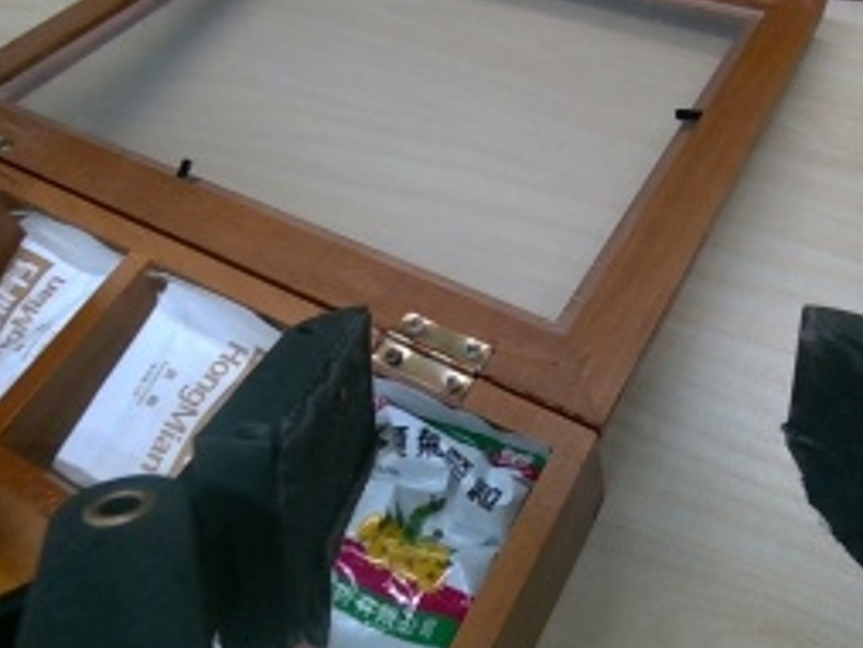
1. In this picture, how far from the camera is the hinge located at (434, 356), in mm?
169
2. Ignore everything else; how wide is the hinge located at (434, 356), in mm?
15
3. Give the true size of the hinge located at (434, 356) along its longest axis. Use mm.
24
